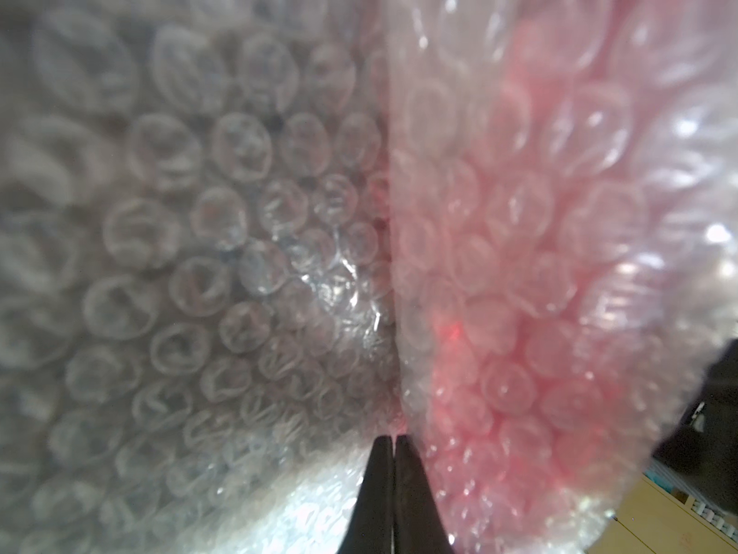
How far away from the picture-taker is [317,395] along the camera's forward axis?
8.6 centimetres

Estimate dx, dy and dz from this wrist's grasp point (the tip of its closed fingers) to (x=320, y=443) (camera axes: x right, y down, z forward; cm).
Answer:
(-2.2, -0.3, 0.0)

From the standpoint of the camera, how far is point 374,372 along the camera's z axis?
0.10 m

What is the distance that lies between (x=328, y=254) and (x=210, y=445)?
0.160 ft

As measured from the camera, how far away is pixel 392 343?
9.6 centimetres

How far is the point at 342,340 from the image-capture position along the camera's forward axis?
8.4 centimetres

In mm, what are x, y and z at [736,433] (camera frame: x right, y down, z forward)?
(105, 42, 80)

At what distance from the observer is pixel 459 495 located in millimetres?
88

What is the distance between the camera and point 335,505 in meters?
0.11

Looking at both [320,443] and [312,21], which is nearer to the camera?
[312,21]

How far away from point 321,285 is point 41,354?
48 mm

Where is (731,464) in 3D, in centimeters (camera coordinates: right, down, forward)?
(11.0, 5.3, 8.5)

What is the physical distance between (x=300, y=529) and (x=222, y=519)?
0.03m

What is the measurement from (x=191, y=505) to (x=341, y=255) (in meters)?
0.07

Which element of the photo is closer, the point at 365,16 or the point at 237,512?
the point at 365,16

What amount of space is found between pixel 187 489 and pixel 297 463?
0.092 feet

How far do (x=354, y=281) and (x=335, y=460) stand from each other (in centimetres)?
5.9

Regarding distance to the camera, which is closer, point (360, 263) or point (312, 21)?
point (312, 21)

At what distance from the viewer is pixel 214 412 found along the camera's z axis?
7.1cm

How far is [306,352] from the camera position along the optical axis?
0.08m

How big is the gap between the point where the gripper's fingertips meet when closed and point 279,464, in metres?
0.03

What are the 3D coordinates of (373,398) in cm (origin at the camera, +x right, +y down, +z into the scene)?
(0.2, 3.7, 10.0)

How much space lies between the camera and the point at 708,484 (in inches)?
3.66
